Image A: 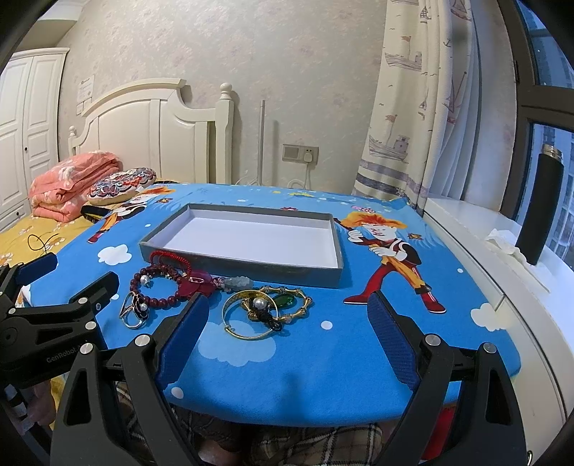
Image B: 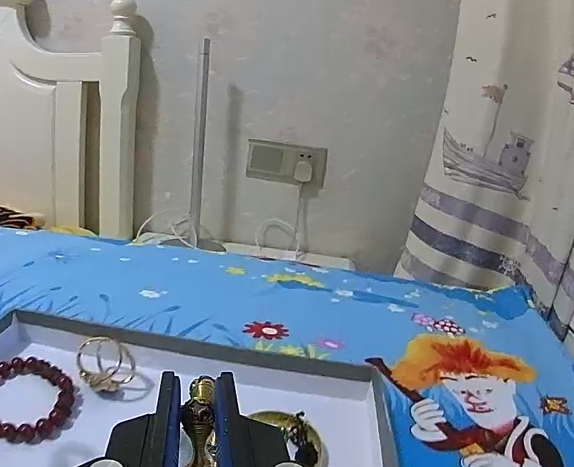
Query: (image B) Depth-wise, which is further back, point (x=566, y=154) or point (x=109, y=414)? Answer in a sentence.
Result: That would be point (x=566, y=154).
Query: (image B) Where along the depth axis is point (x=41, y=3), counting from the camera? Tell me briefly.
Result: Roughly 88.6 centimeters.
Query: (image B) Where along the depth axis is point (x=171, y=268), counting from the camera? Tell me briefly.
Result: Roughly 49.4 centimeters from the viewpoint.
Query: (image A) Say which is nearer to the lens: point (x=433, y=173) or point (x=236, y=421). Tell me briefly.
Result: Point (x=236, y=421), I think.
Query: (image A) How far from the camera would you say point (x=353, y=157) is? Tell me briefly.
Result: Somewhere near 102.4 centimeters.
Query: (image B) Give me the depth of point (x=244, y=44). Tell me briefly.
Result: Somewhere near 91.9 centimeters.
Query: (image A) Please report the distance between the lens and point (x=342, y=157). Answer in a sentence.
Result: I'd estimate 103.1 centimeters.
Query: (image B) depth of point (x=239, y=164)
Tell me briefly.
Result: 99.8 centimeters from the camera.
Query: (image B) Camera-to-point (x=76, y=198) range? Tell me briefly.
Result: Around 98.3 centimeters.
